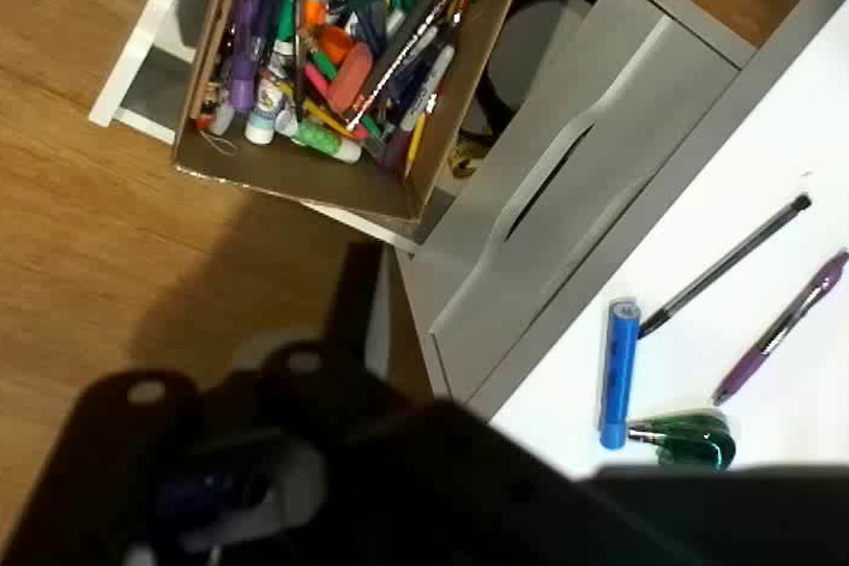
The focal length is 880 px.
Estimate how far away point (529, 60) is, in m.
0.892
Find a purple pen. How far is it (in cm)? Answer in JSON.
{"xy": [780, 330], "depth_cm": 60.0}
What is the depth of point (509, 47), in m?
0.881
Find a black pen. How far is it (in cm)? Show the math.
Location: (728, 264)
Edges: (639, 333), (807, 197)
Apparent span = sqrt((807 - 639)^2 + (333 - 197)^2) = 216 px
True span: about 13.6 cm
Depth = focal length * true span / apparent span = 880 * 13.6 / 216 = 55.4 cm
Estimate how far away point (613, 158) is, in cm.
63.6
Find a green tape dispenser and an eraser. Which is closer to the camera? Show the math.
Green tape dispenser: at (692, 438), depth: about 62.1 cm
Eraser: at (350, 79), depth: about 69.0 cm
Depths: 62.1 < 69.0
Answer: green tape dispenser
